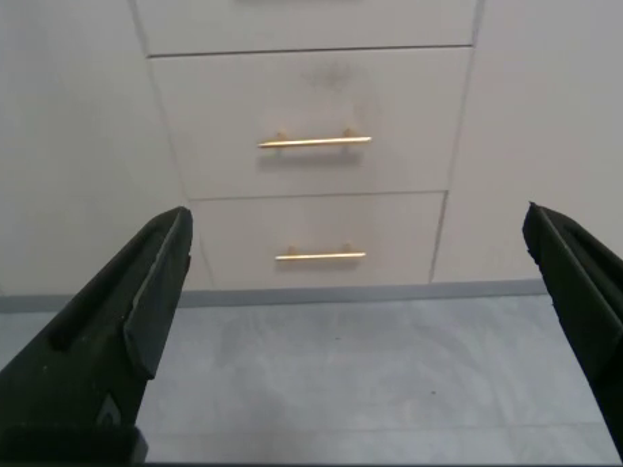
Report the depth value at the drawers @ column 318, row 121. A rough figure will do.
0.61 m
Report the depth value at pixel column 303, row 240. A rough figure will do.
0.76 m
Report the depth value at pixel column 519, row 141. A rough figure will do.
0.62 m
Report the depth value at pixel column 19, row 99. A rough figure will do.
0.59 m
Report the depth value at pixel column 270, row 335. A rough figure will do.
0.83 m
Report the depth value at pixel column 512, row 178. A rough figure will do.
0.67 m
